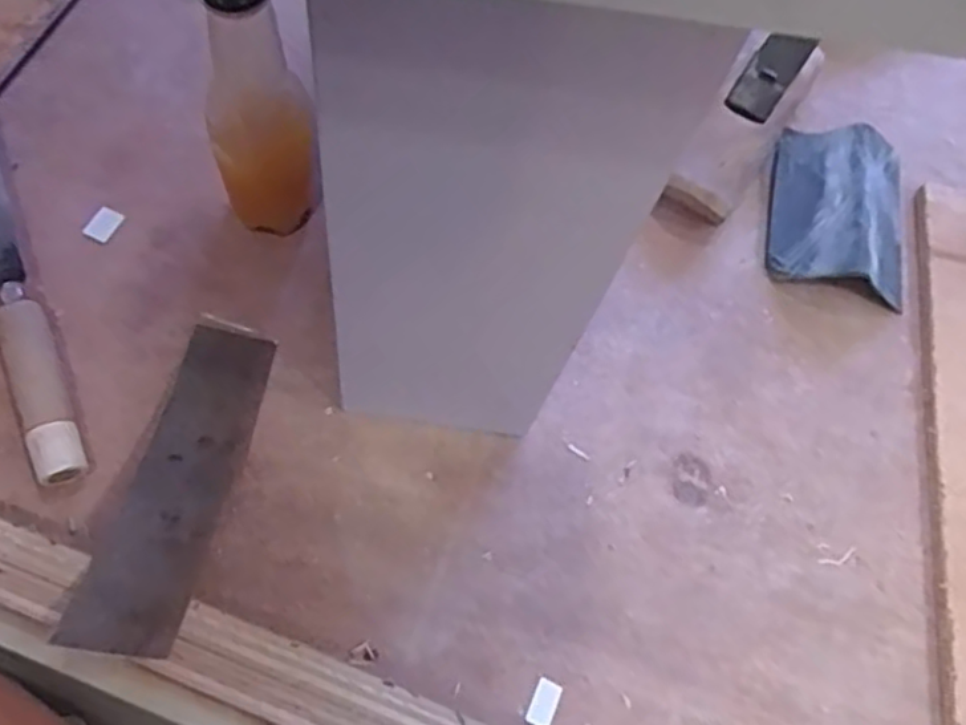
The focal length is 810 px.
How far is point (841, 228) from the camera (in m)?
0.512
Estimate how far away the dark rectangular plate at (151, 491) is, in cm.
42.9
